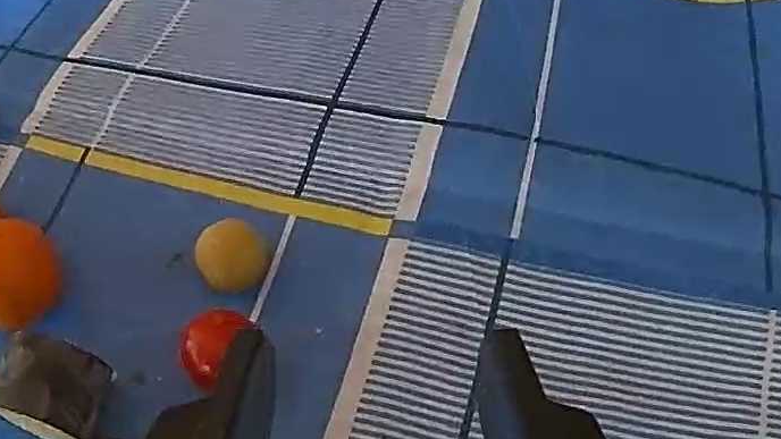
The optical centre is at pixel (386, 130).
Roughly where is the beige ball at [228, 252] relative to the camera, in centimetres? Use x right, y up, z backward for the axes and give x, y, z.
(-4.8, -3.0, -22.5)
